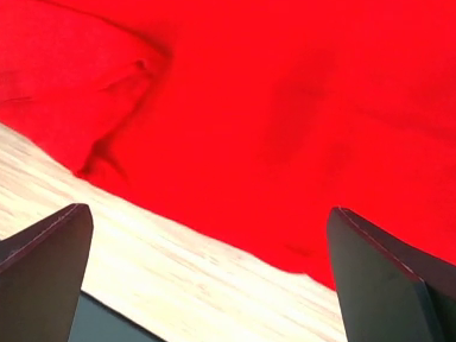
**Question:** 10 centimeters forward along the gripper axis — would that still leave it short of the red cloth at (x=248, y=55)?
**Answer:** yes

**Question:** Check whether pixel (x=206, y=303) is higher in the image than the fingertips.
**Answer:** No.

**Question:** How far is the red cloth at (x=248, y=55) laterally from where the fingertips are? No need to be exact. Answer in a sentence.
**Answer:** Lining my fingers up with the red cloth at (x=248, y=55) takes a sideways move of 2 centimeters to the right.

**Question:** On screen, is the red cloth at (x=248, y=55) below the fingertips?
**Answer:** No.

